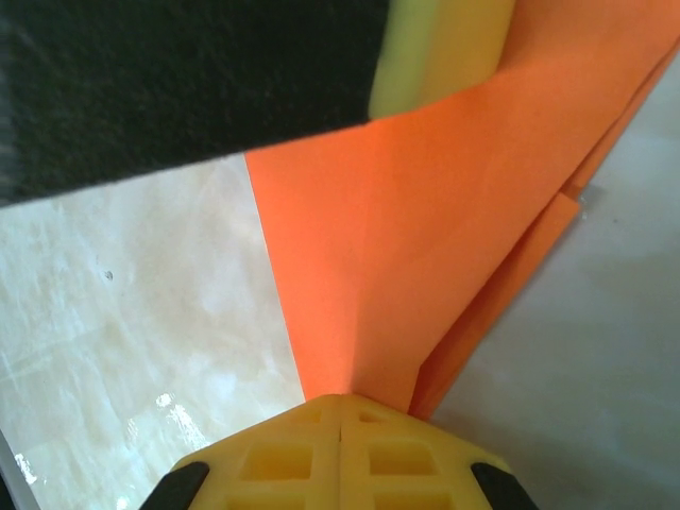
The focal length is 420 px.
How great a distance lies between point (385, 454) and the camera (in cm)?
7.1

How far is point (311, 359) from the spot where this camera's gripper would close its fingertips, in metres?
0.015

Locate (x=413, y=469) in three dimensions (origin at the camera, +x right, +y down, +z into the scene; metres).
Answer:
(0.013, 0.036, 0.072)

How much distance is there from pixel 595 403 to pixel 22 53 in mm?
82

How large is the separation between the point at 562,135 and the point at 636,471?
5.3 cm

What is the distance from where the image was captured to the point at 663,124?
0.187ft

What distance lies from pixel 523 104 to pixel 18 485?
33.0 centimetres

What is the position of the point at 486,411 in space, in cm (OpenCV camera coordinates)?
(2.7, 2.8, 7.6)

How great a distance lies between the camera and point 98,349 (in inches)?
6.56

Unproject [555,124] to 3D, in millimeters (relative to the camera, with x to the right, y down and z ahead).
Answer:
(34, -21, 65)

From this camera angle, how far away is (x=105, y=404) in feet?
0.552

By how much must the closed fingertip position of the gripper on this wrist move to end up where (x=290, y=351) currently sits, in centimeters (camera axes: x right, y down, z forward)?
(-1.3, -1.2, 1.1)

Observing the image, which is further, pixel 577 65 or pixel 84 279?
pixel 84 279

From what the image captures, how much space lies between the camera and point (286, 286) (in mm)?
103

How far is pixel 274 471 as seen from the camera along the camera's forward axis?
0.239 feet

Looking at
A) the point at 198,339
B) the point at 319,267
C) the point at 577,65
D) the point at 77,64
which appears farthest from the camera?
the point at 198,339

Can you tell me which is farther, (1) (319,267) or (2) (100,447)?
(2) (100,447)

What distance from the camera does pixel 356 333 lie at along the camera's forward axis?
92 millimetres

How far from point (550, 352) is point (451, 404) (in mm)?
22

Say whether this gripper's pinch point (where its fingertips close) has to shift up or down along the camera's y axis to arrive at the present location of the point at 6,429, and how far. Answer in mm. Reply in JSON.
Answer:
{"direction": "down", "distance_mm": 68}

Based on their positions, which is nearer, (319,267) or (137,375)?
(319,267)

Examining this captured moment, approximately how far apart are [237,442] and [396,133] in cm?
6.4

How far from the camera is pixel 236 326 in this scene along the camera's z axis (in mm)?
115

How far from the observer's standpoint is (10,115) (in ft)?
0.101

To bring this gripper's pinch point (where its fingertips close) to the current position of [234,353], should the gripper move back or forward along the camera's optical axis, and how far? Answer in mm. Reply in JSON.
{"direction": "forward", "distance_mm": 23}

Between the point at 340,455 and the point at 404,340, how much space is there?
2.8 centimetres

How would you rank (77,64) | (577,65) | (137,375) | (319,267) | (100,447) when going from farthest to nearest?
(100,447) > (137,375) > (319,267) > (577,65) > (77,64)
